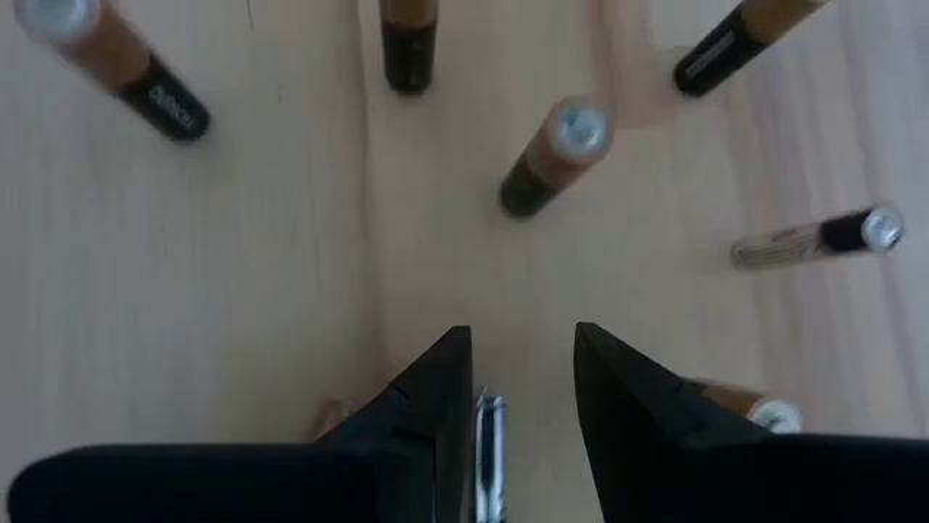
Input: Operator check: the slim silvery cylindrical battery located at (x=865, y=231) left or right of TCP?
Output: Right.
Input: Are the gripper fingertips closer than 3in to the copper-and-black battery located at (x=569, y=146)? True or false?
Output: True.
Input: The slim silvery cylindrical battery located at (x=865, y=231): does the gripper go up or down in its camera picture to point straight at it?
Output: Up.
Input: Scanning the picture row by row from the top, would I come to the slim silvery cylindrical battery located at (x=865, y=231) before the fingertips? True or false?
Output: True.
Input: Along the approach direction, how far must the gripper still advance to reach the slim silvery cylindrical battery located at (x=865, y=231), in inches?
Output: 0.3in.
